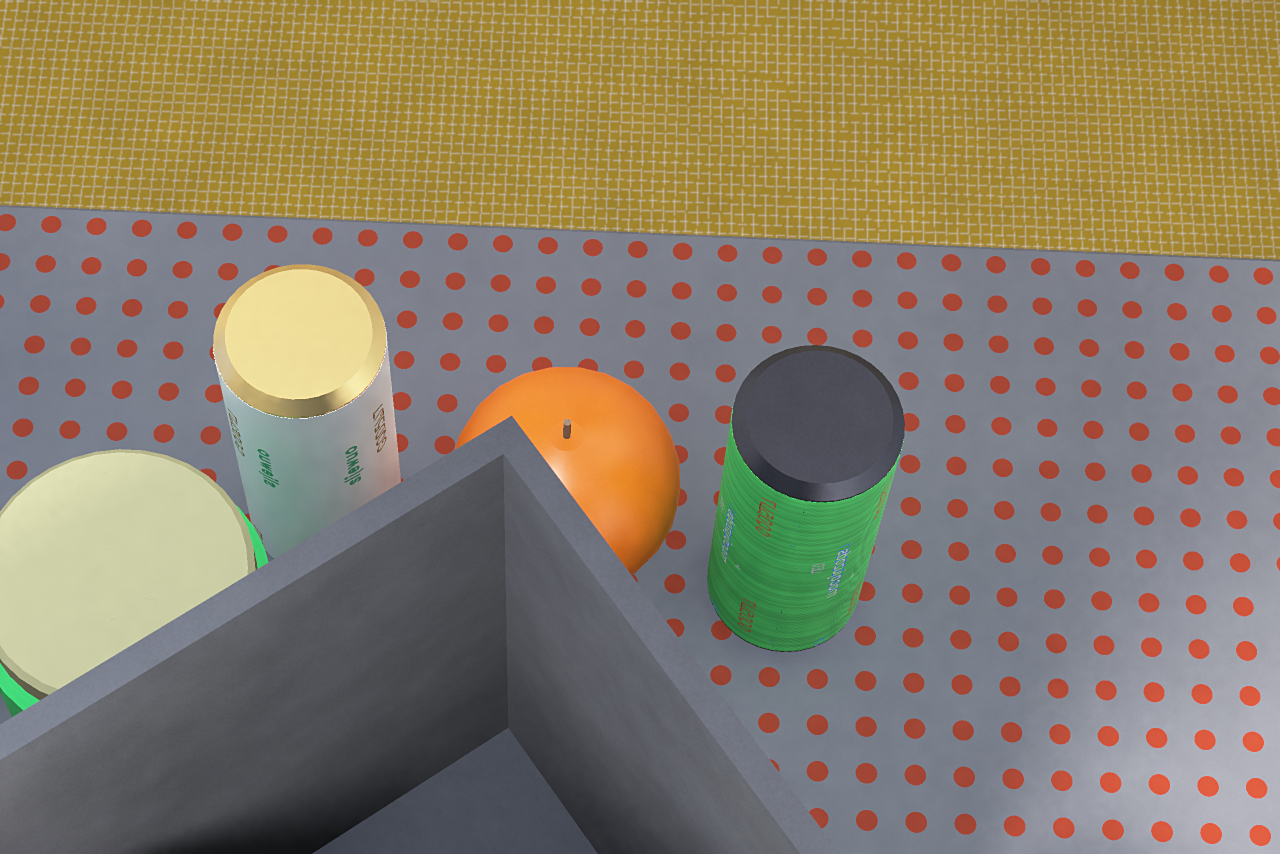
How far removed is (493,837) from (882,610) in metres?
0.157

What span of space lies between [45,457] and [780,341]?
0.870ft

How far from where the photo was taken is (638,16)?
7.033 feet

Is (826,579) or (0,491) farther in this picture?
(0,491)

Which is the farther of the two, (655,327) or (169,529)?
(655,327)

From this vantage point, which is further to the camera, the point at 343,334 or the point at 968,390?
the point at 968,390

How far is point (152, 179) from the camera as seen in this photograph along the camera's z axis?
206.3 cm

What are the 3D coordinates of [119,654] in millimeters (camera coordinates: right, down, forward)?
(-133, 58, 700)

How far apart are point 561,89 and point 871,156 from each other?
24.4cm

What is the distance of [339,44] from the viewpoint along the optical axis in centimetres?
212.2

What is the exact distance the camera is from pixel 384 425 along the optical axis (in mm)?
873

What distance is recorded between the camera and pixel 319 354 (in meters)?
0.836

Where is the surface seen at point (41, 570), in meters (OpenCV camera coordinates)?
(-0.173, 0.041, 0.792)

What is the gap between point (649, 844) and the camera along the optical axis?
2.722ft

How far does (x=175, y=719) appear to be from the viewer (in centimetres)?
73.6

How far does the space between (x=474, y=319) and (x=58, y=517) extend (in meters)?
0.233

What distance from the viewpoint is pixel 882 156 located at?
2.096 metres
